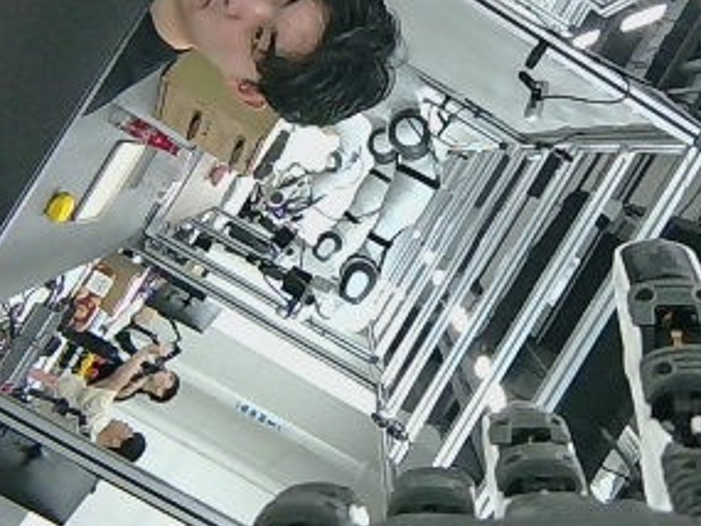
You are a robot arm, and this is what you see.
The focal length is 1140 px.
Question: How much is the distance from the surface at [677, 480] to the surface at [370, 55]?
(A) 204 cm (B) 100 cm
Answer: B

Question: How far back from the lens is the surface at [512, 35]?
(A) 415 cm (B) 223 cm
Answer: B

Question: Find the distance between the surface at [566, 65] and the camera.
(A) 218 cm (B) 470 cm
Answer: A

